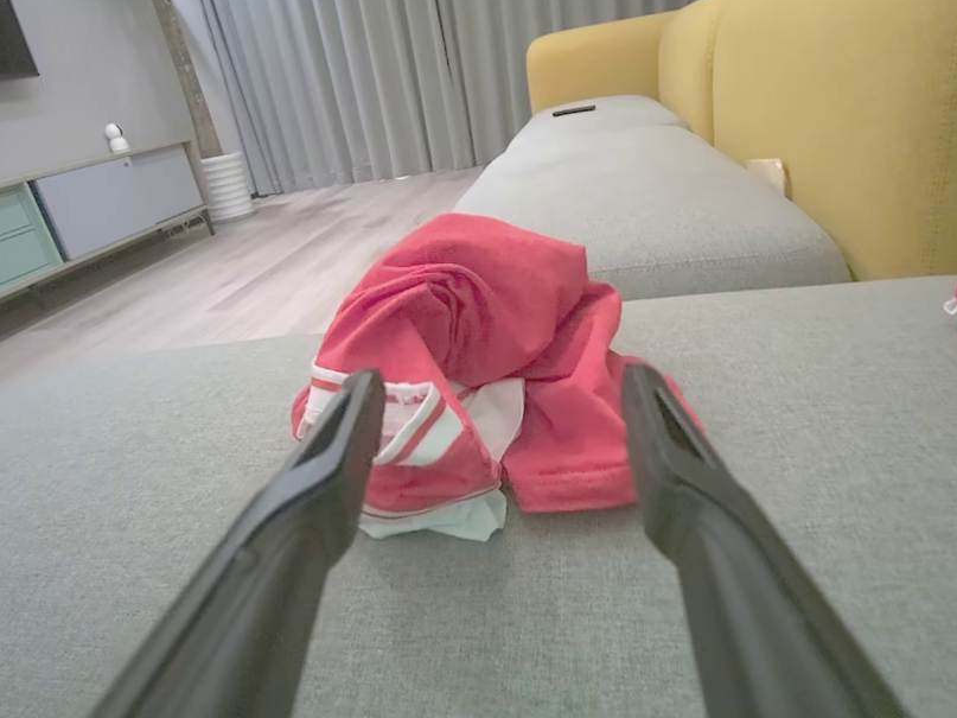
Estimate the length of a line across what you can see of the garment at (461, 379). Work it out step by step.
Real size ≈ 14.9 cm
Endpoints: (457, 215), (465, 535)
Apparent size = √((465 - 457)² + (535 - 215)²) = 320 px
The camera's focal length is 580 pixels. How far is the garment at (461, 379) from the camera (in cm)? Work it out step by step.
Distance from the camera = focal length · real size / apparent size = 580 · 14.9 / 320 = 27.0 cm
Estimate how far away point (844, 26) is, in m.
0.681
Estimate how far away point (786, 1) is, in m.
0.908
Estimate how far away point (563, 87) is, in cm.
280.7
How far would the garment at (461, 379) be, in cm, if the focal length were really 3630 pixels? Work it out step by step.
Distance from the camera = focal length · real size / apparent size = 3630 · 14.9 / 320 = 169.0 cm
